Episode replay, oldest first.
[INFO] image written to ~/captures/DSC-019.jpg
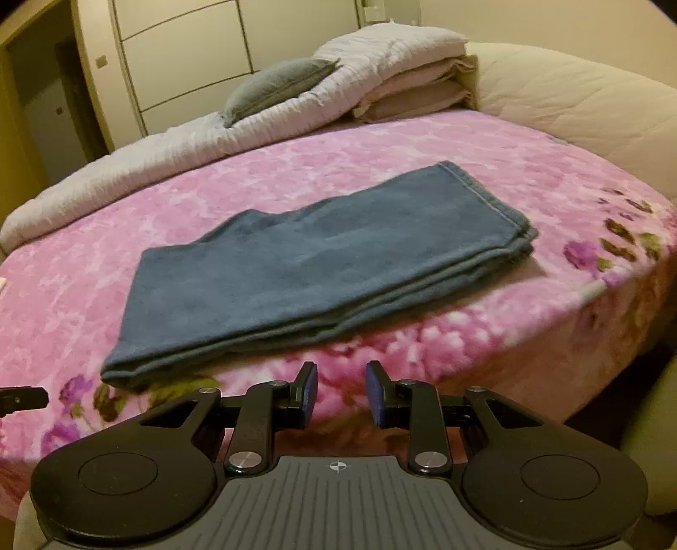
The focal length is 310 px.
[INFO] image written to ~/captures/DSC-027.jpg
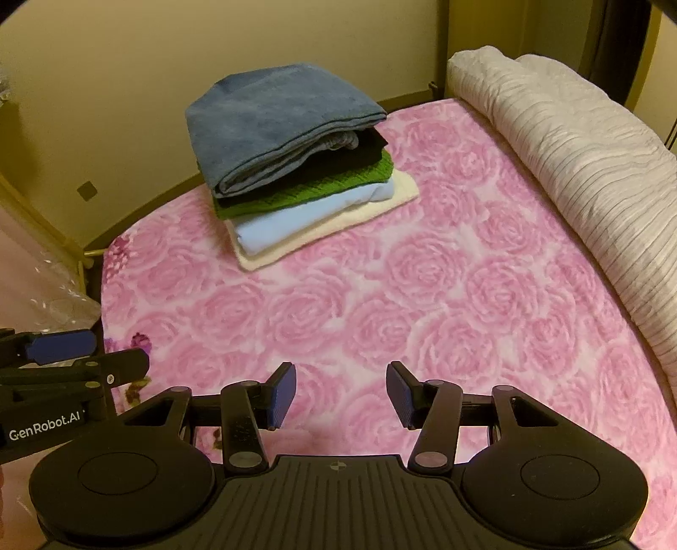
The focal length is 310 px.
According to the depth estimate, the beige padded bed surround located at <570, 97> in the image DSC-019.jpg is 52.9 cm from the camera.
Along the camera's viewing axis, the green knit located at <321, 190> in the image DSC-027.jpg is 44.9 cm out.
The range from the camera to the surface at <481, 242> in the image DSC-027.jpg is 49.4 cm.
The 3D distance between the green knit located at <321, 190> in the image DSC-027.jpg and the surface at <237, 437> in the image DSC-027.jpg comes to 42.6 cm.
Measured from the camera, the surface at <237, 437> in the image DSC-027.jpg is 6.4 cm away.
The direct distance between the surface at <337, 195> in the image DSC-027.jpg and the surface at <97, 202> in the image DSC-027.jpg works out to 141.7 cm.
